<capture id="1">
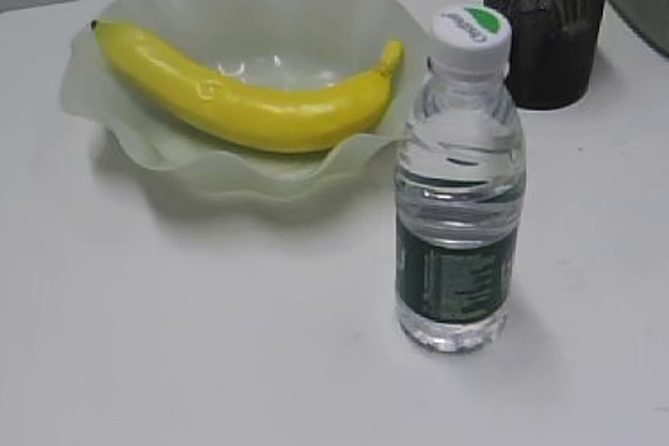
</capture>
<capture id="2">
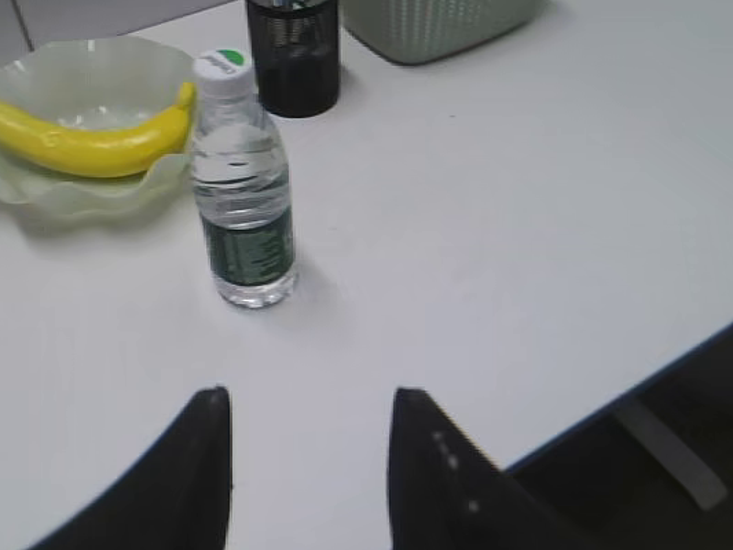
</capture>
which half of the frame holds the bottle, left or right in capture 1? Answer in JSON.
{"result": "right"}

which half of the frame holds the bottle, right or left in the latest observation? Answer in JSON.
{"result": "left"}

